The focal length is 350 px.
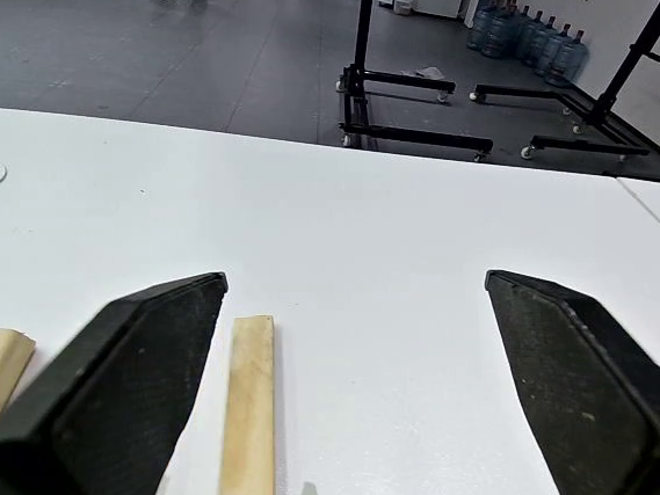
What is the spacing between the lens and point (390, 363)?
224 mm

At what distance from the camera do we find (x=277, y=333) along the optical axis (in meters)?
0.23

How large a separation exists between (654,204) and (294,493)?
1.677ft

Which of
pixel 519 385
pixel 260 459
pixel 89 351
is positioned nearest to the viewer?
pixel 89 351

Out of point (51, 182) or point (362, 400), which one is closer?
point (362, 400)

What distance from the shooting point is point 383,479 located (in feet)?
0.57

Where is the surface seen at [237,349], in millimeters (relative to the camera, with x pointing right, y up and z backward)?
(-56, -62, -215)

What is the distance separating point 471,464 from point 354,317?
111mm

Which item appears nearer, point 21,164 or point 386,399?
point 386,399

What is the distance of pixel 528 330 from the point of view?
75 mm

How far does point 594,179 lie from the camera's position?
1.456 feet

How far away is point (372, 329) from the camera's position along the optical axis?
242 millimetres

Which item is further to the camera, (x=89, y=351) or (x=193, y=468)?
(x=193, y=468)

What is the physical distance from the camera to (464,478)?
6.98 inches

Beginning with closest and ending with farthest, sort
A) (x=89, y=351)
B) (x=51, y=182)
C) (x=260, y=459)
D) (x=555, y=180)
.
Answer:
(x=89, y=351), (x=260, y=459), (x=51, y=182), (x=555, y=180)

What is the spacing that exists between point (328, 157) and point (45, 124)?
0.992ft

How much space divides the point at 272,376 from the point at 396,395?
0.07 meters

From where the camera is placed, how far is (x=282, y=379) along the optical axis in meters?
0.21

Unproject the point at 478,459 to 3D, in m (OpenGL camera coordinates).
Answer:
(0.081, -0.116, -0.185)

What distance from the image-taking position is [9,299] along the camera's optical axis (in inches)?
9.29

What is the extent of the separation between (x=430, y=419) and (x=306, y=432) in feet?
0.24

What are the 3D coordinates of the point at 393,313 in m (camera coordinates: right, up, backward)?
(0.047, -0.049, -0.253)

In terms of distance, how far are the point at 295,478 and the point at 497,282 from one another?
148mm
